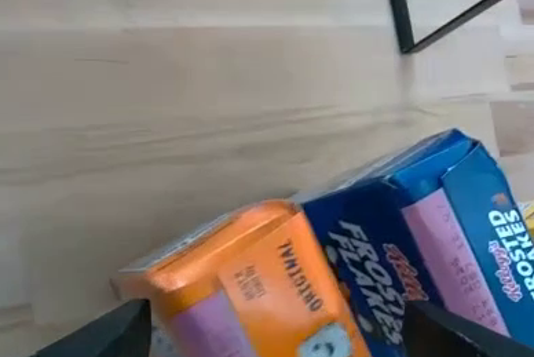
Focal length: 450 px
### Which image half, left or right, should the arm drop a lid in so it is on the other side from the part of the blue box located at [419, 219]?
Left

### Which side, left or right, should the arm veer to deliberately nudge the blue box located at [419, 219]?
Right

